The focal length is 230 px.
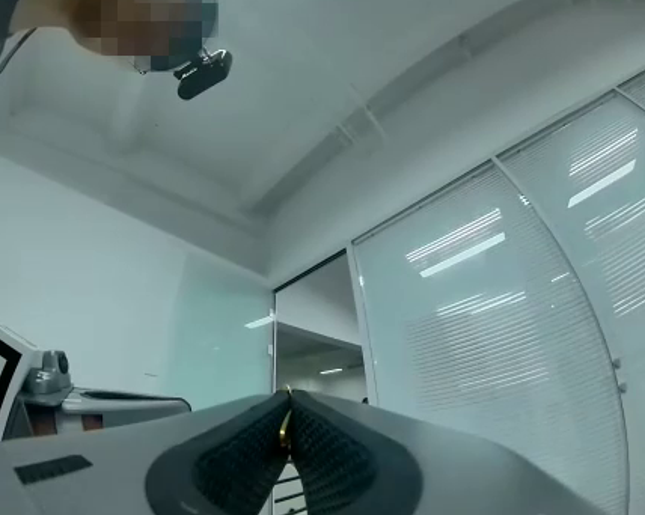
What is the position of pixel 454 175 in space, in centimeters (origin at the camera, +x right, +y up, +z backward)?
(80.9, 50.5, -129.6)

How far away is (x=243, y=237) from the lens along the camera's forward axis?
2412 millimetres

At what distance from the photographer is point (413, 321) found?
1147mm

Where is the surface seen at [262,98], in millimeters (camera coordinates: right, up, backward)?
(-485, 1424, -1776)

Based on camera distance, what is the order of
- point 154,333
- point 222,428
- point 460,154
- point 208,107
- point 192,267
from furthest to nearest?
1. point 208,107
2. point 192,267
3. point 460,154
4. point 154,333
5. point 222,428

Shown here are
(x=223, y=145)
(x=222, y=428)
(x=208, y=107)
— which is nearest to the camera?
(x=222, y=428)

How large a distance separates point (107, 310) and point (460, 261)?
201.5cm

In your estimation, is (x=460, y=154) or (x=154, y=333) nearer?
(x=154, y=333)

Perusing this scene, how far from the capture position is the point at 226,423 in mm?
64

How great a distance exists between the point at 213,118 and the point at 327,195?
1.307 meters

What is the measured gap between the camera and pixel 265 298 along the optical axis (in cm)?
197.3

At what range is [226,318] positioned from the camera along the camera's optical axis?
158.9 cm

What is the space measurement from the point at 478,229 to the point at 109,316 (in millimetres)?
2145

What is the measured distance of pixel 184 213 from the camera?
1.959 metres

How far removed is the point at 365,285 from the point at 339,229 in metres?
0.545

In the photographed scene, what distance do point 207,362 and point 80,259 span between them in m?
1.083

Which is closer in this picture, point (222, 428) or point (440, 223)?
point (222, 428)

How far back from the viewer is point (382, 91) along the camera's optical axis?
1.871 meters

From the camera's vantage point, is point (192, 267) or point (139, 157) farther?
point (139, 157)

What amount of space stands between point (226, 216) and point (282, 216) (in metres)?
0.623

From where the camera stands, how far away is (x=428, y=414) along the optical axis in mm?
870

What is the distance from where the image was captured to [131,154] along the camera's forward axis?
5.545 feet

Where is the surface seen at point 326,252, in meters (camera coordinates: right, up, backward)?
(0.031, 0.042, -1.798)
